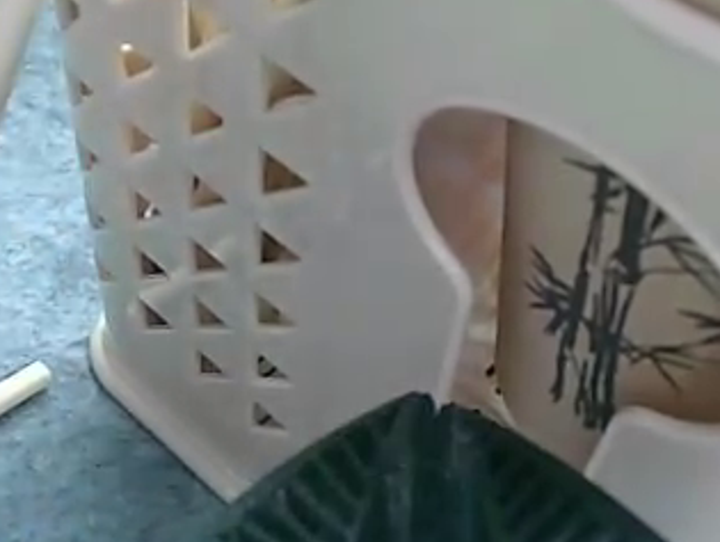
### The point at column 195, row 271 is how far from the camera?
7.0 in from the camera.

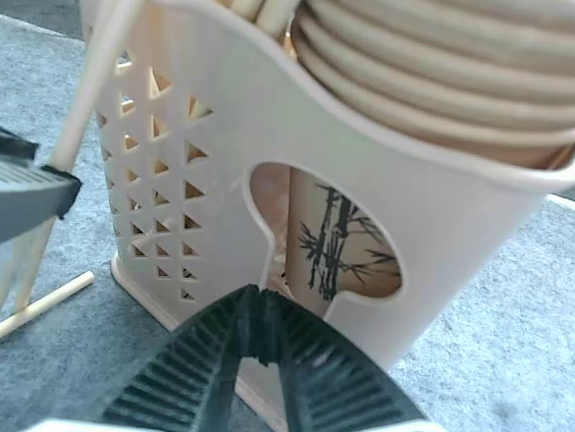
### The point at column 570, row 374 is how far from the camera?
9.6 in from the camera.

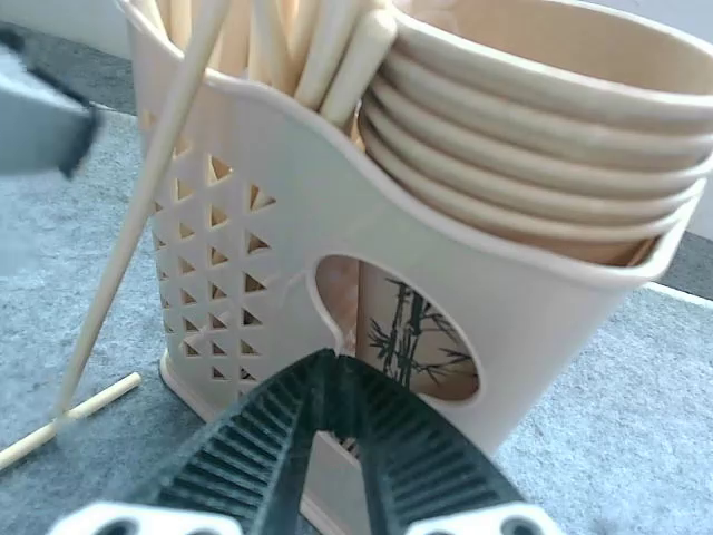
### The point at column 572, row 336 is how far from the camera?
3.7 in from the camera.

